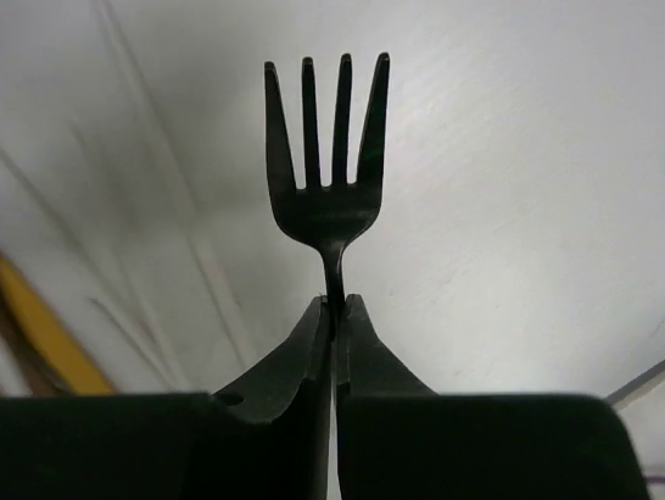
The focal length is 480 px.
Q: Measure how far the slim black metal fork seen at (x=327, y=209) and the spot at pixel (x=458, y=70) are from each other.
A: Roughly 8.5 cm in a straight line.
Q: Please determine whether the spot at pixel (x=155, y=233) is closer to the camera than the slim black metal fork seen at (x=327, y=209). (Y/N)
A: N.
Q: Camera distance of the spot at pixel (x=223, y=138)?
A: The spot at pixel (x=223, y=138) sits about 16.2 cm away.
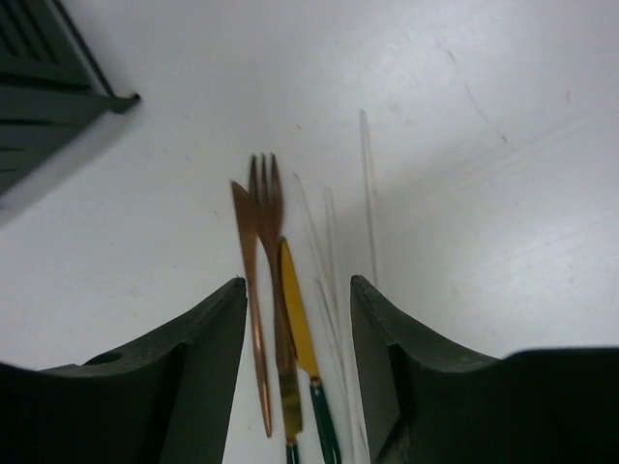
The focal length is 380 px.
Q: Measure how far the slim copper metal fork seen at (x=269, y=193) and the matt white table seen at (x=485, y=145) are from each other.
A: Roughly 14.0 cm in a straight line.
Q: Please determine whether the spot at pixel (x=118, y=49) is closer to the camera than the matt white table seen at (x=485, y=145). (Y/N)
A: N.
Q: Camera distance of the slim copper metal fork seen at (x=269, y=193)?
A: The slim copper metal fork seen at (x=269, y=193) sits about 26.4 cm away.
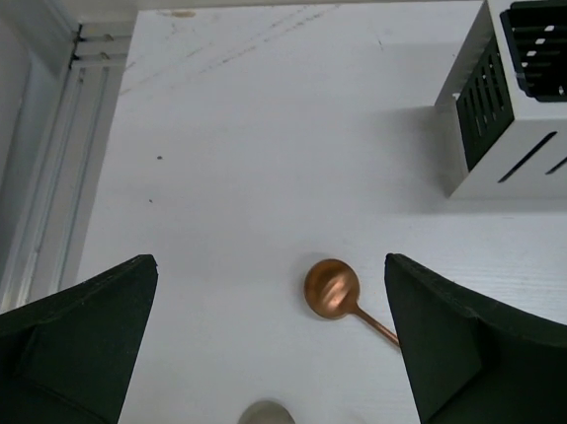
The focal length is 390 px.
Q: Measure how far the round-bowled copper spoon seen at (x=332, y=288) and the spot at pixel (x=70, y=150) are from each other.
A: Roughly 32.7 cm in a straight line.
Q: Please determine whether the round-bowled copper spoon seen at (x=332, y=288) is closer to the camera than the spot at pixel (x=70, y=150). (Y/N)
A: Y.
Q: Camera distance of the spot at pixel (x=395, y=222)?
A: The spot at pixel (x=395, y=222) sits about 35.6 cm away.
